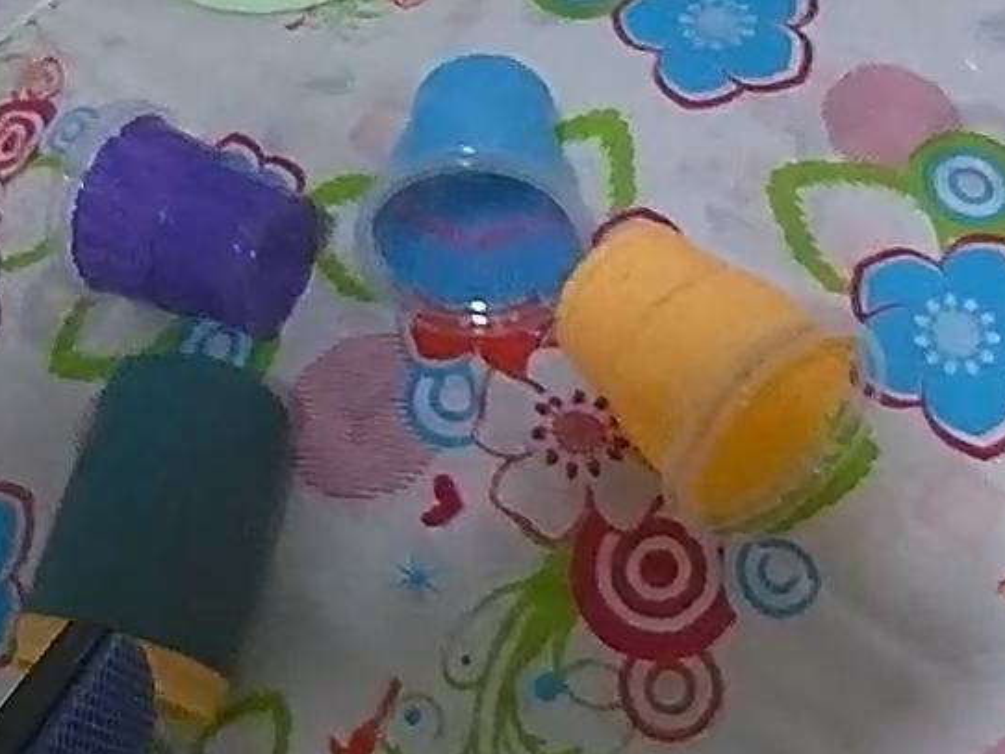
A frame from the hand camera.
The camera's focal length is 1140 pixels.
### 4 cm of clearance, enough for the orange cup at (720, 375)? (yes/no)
no

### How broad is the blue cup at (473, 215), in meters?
0.069 m

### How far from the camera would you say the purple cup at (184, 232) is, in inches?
14.6 in

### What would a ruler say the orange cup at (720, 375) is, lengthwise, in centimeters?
9.8 cm

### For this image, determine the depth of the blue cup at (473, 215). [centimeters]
39.0 cm

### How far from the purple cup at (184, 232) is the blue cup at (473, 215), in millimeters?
100 mm

